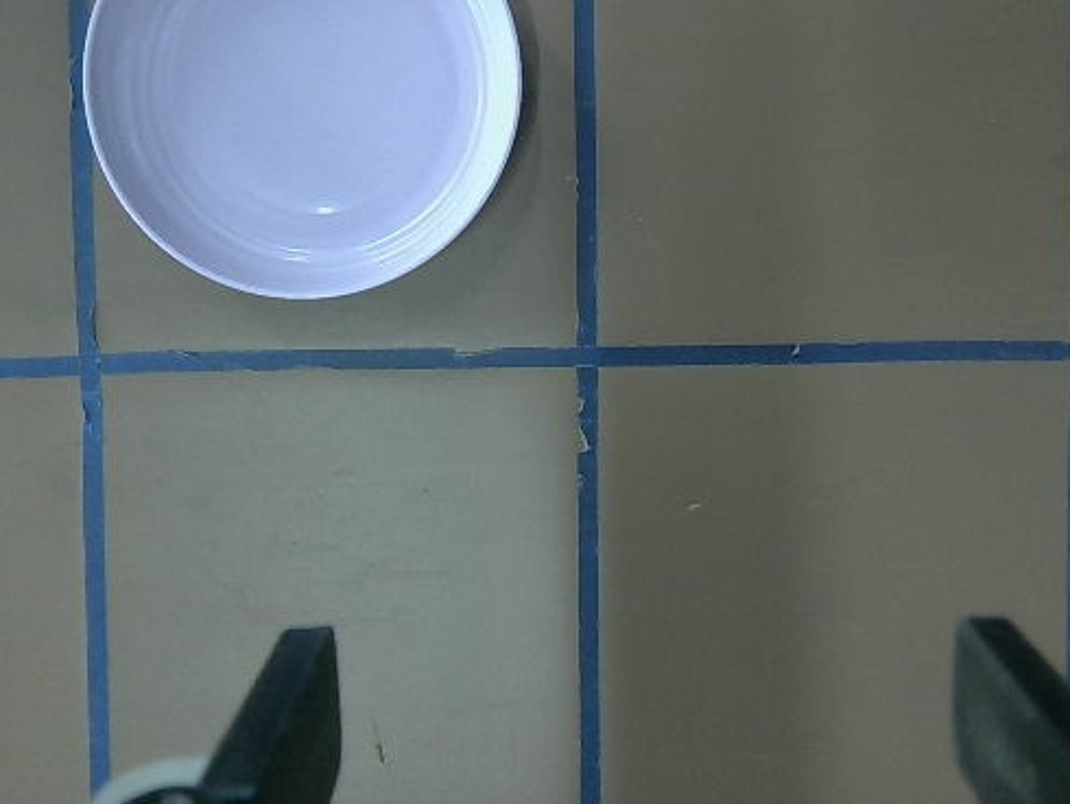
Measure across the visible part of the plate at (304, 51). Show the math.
Real span ≈ 20.1 cm
Edges: (84, 78), (518, 78)
Apparent span = 518 − 84 = 434 px
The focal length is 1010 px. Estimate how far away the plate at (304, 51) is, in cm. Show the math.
Distance = focal length × real span / apparent span = 1010 × 20.1 / 434 = 46.8 cm
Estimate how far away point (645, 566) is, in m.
0.501
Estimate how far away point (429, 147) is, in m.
0.490
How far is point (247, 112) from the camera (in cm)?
49.0
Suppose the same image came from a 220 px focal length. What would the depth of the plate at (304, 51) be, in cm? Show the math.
Distance = focal length × real span / apparent span = 220 × 20.1 / 434 = 10.2 cm
